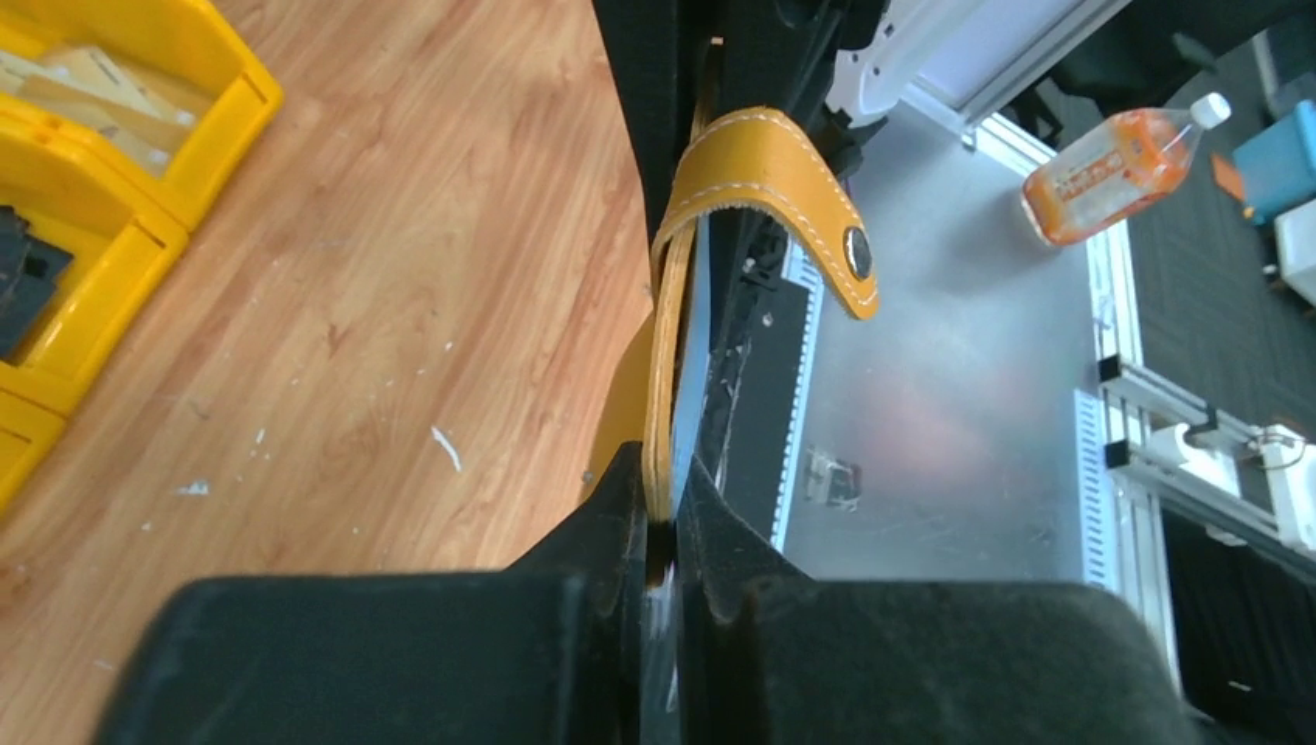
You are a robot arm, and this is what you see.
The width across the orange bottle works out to 0.101 m.
